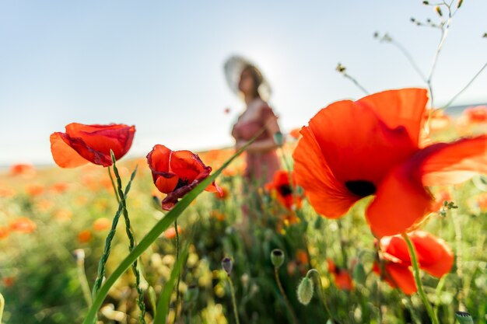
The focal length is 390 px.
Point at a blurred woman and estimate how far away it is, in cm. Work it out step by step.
Pixel: (255, 126)
Edge pixels: (247, 62), (261, 186)
Span in the image = sqrt((261 - 247)^2 + (186 - 62)^2) = 125 px
Real span ≈ 90.9 cm
Distance from the camera = focal length * real span / span in the image = 390 * 90.9 / 125 = 283.6 cm
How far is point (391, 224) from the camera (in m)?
0.715
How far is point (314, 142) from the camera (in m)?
0.789
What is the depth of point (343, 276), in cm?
132.9
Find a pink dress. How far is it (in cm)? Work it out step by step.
Pixel: (261, 158)
Edge pixels: (254, 102), (261, 186)
Span in the image = sqrt((261 - 254)^2 + (186 - 102)^2) = 84 px
Real span ≈ 60.8 cm
Distance from the camera = focal length * real span / span in the image = 390 * 60.8 / 84 = 282.3 cm
